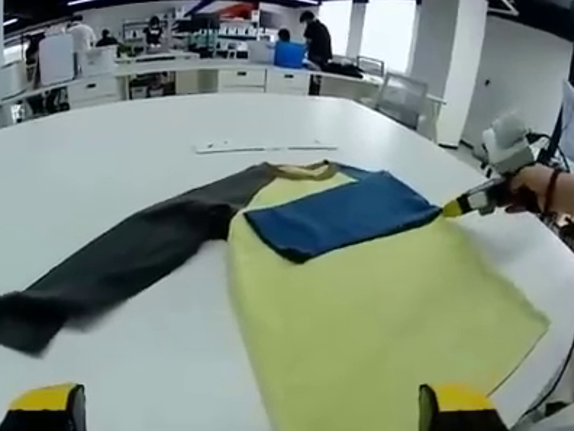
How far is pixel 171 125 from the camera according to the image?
26.31 inches

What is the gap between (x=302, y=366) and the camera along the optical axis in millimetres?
209

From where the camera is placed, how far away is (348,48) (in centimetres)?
594.6

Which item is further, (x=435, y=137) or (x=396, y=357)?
(x=435, y=137)

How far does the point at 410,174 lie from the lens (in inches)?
23.39

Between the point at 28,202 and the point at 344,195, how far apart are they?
1.570 ft

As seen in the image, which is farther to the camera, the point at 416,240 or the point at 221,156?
the point at 221,156

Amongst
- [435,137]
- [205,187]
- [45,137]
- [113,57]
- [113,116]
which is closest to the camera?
[205,187]

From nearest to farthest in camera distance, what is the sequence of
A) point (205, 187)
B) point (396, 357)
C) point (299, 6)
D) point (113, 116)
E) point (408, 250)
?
point (396, 357) < point (408, 250) < point (205, 187) < point (113, 116) < point (299, 6)

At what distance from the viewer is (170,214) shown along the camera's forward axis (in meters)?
0.332

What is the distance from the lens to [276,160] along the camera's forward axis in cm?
54.1

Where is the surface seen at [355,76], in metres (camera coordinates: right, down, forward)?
(0.702, -1.382, 2.756)

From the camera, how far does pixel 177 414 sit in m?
0.160

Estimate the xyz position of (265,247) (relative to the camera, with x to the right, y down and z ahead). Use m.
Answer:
(-0.022, 0.033, 0.321)

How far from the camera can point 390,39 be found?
5.065 m

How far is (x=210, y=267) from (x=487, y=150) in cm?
39.2

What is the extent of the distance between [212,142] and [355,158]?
28.8 cm

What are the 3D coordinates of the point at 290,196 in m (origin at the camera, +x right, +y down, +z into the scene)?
(0.005, -0.026, 0.418)

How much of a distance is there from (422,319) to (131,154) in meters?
0.527

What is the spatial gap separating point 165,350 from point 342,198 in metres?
0.306

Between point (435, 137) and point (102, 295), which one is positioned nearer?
point (102, 295)

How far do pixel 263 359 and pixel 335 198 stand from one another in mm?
262

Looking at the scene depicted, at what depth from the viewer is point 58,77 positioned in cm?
163.8
